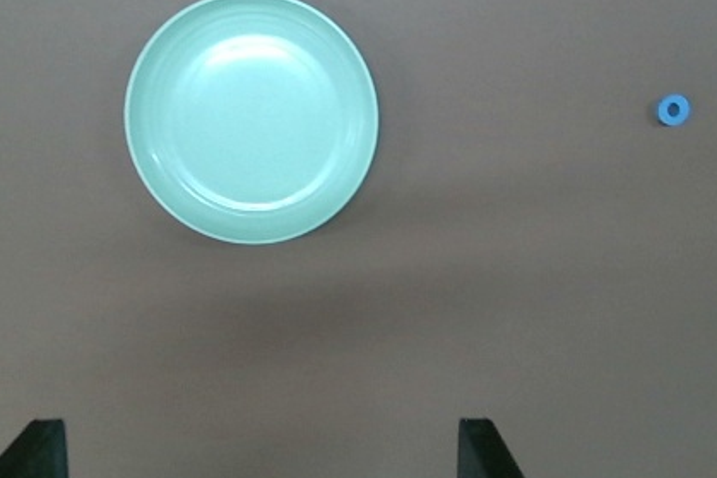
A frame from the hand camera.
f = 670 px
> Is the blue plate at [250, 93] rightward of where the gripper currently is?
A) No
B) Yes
A
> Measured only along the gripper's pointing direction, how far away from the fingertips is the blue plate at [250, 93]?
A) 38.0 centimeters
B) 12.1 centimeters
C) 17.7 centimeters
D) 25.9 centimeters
A
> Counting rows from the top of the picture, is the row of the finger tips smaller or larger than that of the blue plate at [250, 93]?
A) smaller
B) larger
B
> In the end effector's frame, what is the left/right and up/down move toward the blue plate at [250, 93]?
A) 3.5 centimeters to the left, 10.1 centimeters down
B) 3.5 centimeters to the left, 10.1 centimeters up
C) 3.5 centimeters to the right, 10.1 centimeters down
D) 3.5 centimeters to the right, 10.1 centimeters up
B
